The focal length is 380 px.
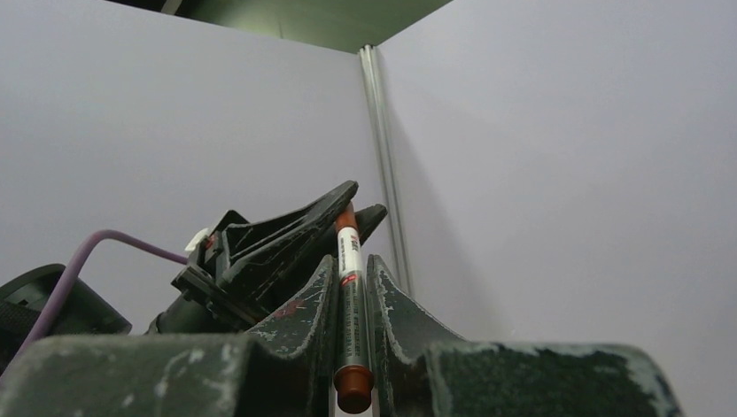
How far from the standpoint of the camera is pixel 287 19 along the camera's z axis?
7.181 ft

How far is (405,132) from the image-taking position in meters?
0.945

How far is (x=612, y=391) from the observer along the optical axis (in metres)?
0.032

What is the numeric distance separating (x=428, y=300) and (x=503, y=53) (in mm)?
564

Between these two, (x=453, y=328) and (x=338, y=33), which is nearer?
(x=453, y=328)

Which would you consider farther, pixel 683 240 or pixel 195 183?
pixel 195 183

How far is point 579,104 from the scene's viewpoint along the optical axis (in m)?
0.647

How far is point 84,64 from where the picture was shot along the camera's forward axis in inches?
24.36

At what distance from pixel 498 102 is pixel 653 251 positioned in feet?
1.228

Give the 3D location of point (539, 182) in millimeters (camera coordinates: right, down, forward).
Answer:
(316, -47, 706)

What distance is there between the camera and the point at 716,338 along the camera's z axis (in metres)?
0.532

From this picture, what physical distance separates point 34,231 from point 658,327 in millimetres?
932

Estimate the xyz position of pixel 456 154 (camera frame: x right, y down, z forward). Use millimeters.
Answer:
(192, -118, 837)

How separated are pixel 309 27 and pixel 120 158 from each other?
1.893 metres

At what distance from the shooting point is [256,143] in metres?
0.782

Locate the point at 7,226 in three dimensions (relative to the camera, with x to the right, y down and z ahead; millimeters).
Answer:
(-497, 24, 519)

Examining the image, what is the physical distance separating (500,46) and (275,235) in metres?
0.696

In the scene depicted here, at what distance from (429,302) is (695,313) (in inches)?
19.71

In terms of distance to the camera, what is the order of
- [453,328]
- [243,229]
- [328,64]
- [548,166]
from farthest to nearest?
[328,64] > [453,328] > [548,166] > [243,229]

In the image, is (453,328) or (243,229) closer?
(243,229)

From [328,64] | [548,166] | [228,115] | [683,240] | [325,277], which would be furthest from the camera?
[328,64]

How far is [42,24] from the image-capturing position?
59.3 cm

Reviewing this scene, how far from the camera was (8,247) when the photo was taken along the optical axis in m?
0.514
